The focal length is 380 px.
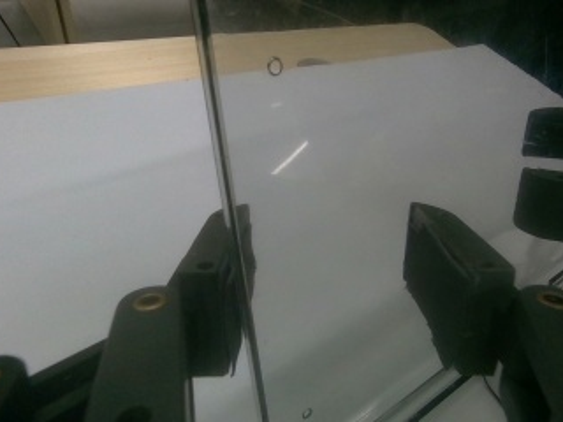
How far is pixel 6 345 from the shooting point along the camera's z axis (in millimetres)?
155

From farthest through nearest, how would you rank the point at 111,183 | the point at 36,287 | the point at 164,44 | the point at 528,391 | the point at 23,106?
the point at 164,44 > the point at 23,106 > the point at 111,183 > the point at 36,287 > the point at 528,391

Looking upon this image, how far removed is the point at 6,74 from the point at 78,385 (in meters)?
0.317

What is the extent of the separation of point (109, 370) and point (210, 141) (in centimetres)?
21.7

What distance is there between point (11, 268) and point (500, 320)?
0.195 metres

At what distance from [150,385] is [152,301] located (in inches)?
0.80

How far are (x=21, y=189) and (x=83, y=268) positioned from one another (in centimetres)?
6.1

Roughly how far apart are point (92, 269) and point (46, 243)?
1.06 inches

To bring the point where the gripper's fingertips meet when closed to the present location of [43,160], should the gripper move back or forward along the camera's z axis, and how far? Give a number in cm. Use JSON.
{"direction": "forward", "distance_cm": 10.4}

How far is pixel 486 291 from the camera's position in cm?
6.7

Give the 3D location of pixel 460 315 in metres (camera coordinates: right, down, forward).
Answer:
(0.033, 0.019, 0.069)

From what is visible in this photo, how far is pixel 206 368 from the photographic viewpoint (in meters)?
0.074

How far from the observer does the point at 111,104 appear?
0.260m

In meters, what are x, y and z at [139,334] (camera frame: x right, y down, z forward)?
(-0.023, 0.020, 0.061)

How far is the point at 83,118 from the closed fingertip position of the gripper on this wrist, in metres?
0.203

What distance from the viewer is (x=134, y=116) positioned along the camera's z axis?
256mm

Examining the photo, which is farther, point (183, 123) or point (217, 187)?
point (183, 123)

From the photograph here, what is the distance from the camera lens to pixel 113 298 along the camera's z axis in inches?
6.92

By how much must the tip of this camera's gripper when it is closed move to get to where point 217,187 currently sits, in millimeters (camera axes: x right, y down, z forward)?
(-51, -22, 119)

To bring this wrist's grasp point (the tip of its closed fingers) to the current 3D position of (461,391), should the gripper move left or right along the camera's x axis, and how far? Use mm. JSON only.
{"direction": "right", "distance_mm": 73}

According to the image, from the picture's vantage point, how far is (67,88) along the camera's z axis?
0.294 meters

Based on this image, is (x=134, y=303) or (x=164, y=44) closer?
(x=134, y=303)

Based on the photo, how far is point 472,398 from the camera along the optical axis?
0.178 m

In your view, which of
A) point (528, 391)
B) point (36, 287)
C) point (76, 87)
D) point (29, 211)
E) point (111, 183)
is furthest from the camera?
point (76, 87)

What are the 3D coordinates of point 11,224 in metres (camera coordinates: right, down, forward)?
(-0.132, 0.006, 0.189)

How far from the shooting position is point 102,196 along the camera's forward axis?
0.211m

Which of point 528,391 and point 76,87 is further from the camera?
point 76,87
